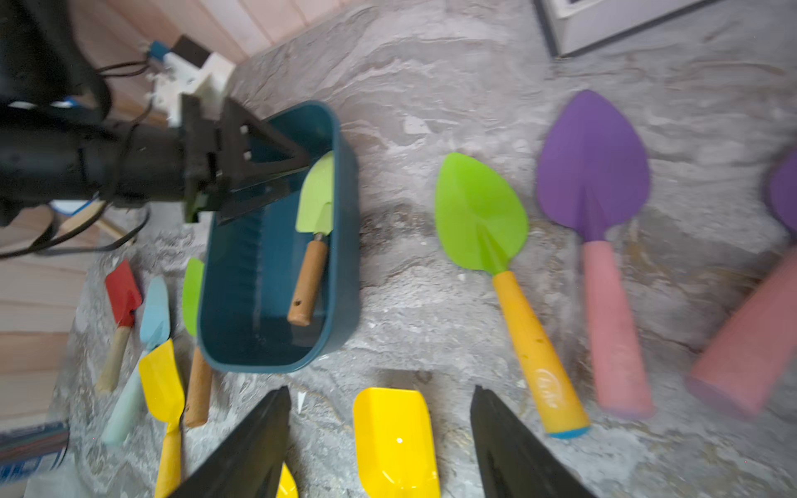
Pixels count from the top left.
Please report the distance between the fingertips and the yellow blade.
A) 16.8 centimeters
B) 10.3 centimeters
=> A
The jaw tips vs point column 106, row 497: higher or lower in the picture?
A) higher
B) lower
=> A
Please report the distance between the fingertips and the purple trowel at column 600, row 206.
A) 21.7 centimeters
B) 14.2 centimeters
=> A
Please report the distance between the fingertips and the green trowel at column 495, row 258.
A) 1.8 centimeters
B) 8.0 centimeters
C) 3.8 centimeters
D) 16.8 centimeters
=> D
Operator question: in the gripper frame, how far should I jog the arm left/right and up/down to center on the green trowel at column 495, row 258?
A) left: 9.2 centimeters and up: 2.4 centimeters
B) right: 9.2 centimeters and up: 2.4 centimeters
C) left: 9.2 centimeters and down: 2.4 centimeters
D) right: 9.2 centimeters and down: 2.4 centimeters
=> D
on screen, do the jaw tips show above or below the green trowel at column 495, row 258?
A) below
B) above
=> A
